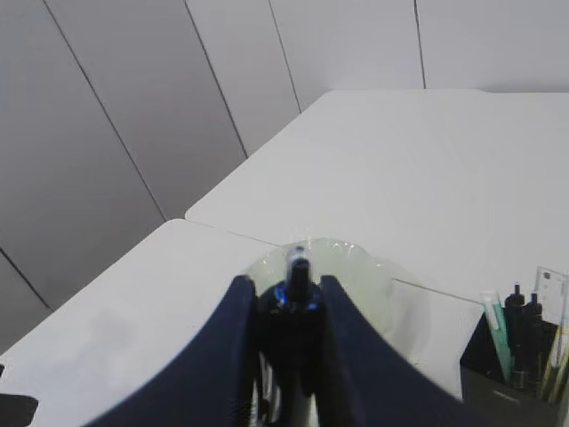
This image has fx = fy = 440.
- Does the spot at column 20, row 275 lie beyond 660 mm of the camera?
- yes
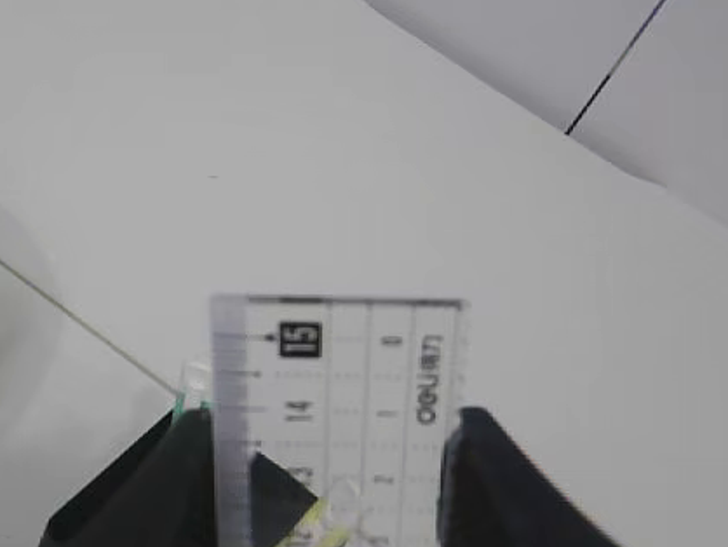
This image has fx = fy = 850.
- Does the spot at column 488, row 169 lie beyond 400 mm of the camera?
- yes
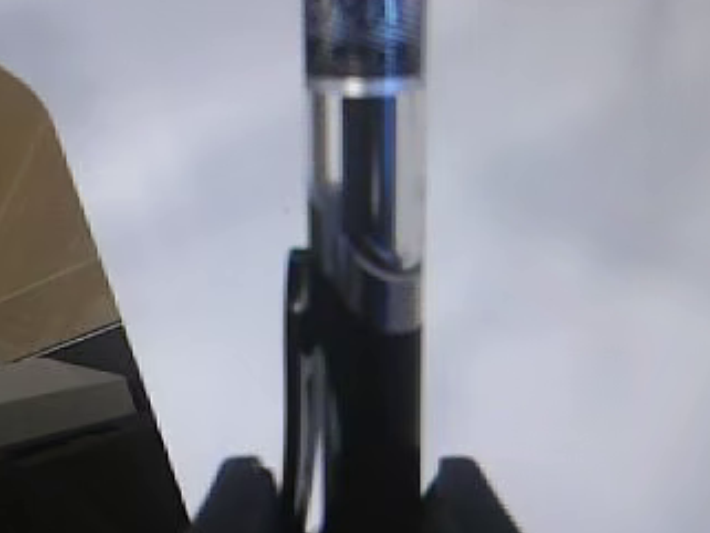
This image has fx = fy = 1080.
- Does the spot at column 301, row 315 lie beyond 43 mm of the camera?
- yes
